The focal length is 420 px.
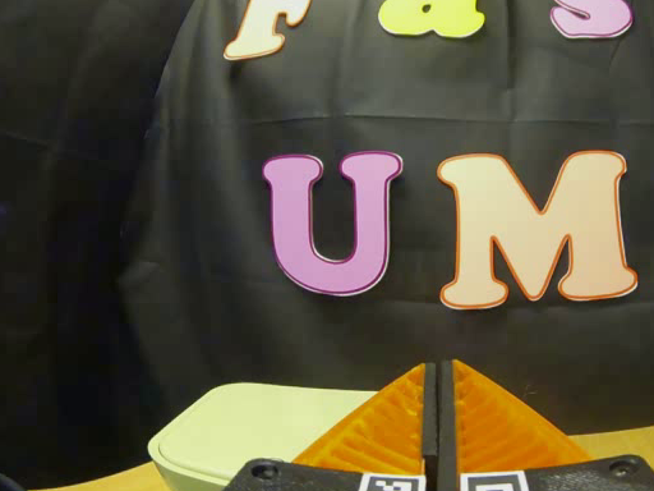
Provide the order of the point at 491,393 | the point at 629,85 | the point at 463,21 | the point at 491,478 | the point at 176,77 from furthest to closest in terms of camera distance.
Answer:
1. the point at 176,77
2. the point at 463,21
3. the point at 629,85
4. the point at 491,393
5. the point at 491,478

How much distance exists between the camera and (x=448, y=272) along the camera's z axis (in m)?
0.661

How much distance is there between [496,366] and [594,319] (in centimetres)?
19.4

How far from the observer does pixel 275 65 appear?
2.597 feet

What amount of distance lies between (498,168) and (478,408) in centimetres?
60.1

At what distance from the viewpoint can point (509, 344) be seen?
2.070ft

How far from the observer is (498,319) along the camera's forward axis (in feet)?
2.079

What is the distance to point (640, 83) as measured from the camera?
0.522 meters

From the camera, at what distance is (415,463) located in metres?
0.090

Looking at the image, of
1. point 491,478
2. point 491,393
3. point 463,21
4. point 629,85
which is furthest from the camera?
point 463,21

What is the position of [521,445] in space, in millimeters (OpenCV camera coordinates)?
(46, 64, 89)

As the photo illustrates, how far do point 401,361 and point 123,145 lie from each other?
2.504 ft

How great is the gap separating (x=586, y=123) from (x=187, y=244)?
861 mm

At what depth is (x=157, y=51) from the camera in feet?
2.737

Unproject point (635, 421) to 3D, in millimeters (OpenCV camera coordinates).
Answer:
(530, 421, 547)

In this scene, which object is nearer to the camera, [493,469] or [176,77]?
[493,469]

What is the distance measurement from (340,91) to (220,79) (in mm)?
307

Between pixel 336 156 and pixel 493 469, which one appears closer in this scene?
pixel 493 469

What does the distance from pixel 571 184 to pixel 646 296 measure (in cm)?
26.1

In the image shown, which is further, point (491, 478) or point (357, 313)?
point (357, 313)

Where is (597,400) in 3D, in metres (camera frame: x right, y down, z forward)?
(0.450, 0.350, 0.576)

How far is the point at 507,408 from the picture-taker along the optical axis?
110 mm

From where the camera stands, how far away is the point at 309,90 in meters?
0.758
